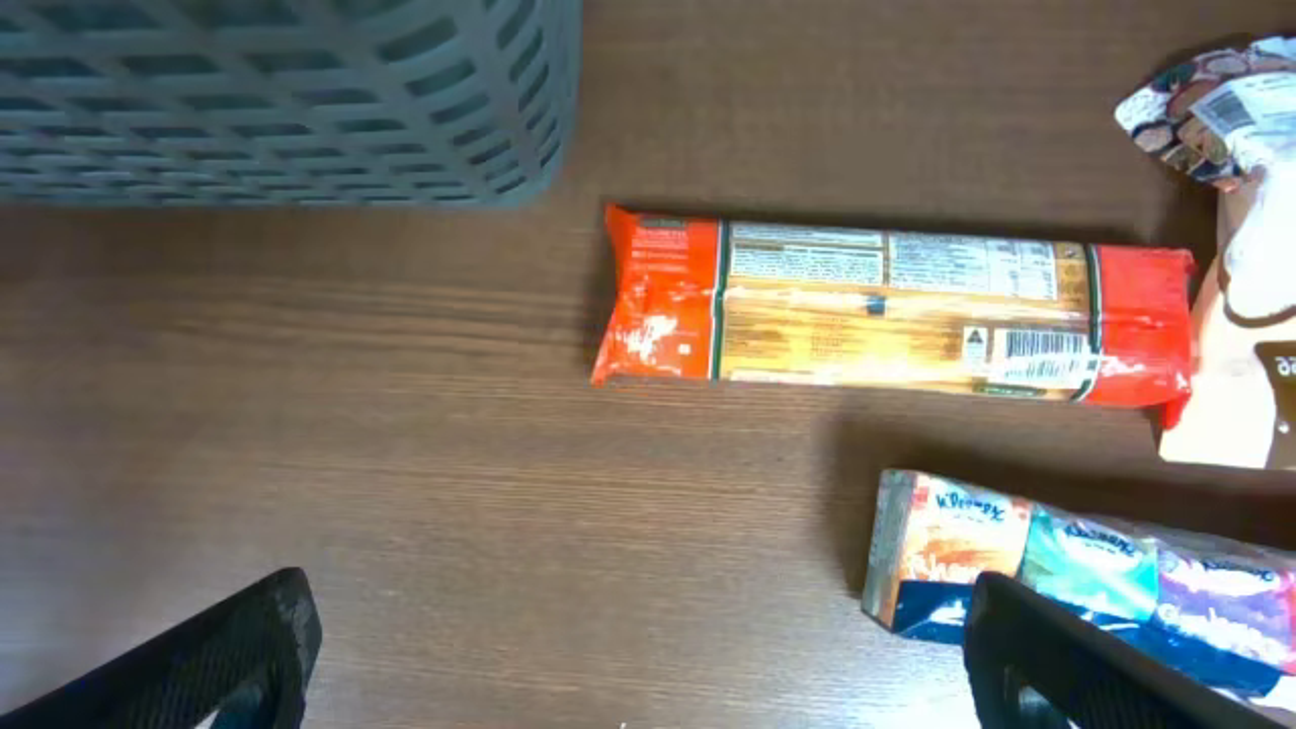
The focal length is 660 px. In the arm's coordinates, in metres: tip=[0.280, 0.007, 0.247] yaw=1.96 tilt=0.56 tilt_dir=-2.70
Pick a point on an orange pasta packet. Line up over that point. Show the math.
Orange pasta packet: pixel (762, 302)
Spot straight below the gripper: (661, 494)
Error right in the picture ~ 0.051 m
Error up in the picture ~ 0.095 m
Picture right, in the arm's axes = (cos(yaw), sin(yaw)) = (cos(1.96), sin(1.96)) = (-0.379, 0.925)
Picture up, in the arm's axes = (-sin(yaw), cos(yaw)) = (-0.925, -0.379)
Move = error right * picture right + error up * picture up = 0.051 * (-0.379, 0.925) + 0.095 * (-0.925, -0.379) = (-0.107, 0.011) m
New position = tip + move = (0.280, 0.007) + (-0.107, 0.011) = (0.173, 0.018) m
Distance to move = sqrt((-0.107)**2 + 0.011**2) = 0.108 m
Already lined up (within 0.02 m)? 0.108 >= 0.02, so no
